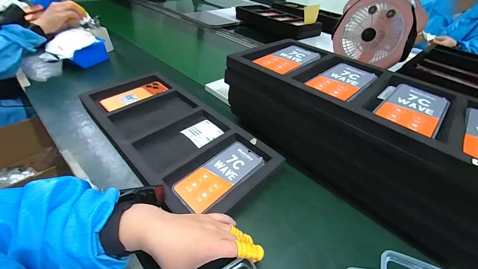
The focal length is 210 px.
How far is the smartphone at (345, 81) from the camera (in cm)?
38.6
